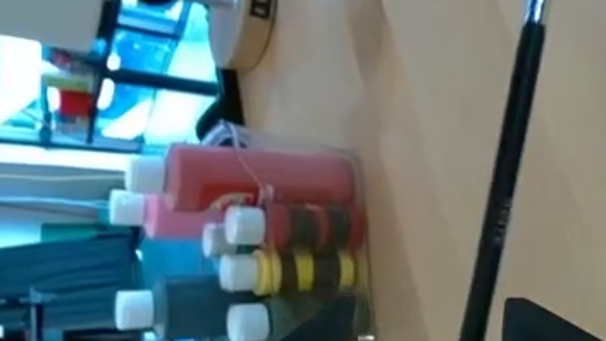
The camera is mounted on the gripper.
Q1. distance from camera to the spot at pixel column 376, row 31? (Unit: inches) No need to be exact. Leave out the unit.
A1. 17

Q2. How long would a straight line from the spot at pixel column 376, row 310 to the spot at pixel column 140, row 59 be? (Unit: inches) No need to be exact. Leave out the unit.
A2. 150

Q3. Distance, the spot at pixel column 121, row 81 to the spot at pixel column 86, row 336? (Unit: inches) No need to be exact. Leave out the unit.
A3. 63

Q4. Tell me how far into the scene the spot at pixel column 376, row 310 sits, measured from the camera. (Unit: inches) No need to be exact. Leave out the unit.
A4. 16

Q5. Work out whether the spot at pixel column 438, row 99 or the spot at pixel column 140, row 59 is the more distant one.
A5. spot at pixel column 140, row 59

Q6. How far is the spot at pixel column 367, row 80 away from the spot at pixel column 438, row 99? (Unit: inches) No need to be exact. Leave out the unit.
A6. 4

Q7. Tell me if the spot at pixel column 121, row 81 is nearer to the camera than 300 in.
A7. Yes

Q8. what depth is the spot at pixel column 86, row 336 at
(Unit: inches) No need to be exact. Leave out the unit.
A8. 138

